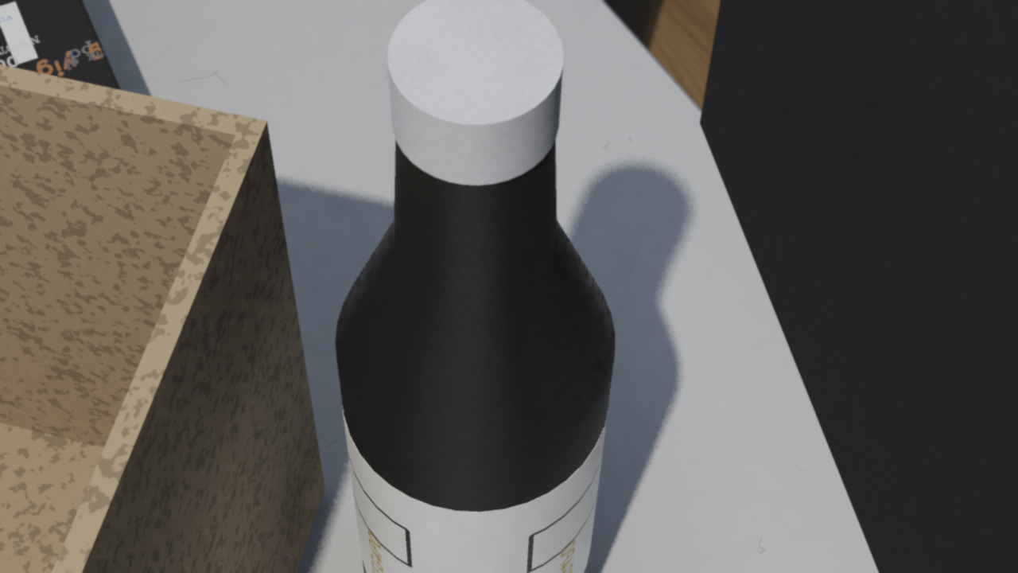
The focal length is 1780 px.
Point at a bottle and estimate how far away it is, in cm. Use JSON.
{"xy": [475, 314], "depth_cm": 34.2}
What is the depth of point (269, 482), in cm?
44.3
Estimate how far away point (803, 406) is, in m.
0.532
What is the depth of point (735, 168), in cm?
45.7
